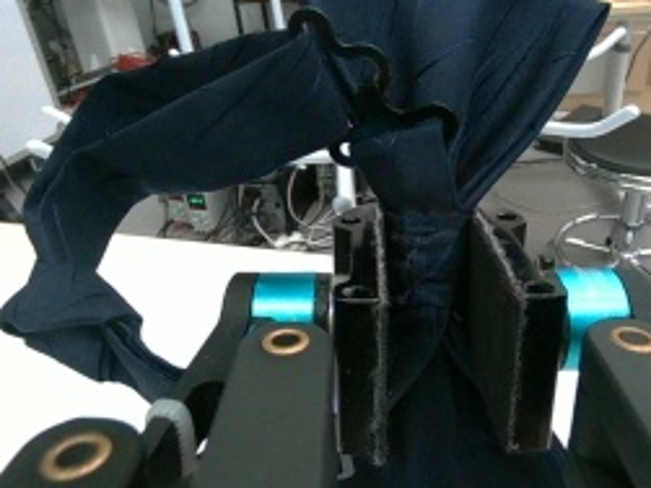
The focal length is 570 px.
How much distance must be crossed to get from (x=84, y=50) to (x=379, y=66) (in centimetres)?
322.7

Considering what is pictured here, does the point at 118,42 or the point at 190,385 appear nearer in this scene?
the point at 190,385

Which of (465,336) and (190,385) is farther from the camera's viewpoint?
(465,336)

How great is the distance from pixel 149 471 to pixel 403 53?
0.083 m

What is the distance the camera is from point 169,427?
67 millimetres

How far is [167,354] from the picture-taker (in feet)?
1.337

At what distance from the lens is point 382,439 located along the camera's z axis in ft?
0.287

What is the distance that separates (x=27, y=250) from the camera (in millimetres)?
560

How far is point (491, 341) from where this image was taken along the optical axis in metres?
0.090

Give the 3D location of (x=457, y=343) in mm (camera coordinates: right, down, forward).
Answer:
(26, 19, 108)

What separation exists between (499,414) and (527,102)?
0.057 m

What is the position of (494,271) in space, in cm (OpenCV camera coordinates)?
(2.7, 0.4, 8.8)

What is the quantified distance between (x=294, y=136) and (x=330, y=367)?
6.2cm

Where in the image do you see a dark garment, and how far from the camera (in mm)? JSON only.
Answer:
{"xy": [426, 63], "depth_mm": 103}

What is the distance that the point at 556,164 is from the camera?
203.3 centimetres

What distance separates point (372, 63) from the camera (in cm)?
10.8

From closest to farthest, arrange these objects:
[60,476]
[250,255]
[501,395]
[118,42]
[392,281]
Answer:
1. [60,476]
2. [501,395]
3. [392,281]
4. [250,255]
5. [118,42]

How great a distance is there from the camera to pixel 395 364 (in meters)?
0.105
